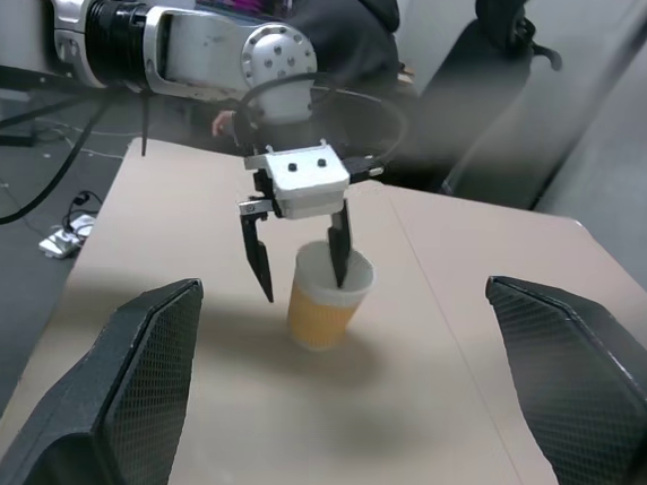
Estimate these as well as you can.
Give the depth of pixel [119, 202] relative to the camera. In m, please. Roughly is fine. Roughly 0.50 meters.
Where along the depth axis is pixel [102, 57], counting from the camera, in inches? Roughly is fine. Roughly 11 inches.
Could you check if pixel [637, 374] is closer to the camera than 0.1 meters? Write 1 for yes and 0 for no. 1
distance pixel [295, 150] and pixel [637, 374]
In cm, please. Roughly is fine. Roughly 25 centimeters.
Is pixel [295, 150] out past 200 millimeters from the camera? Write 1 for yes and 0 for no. 1
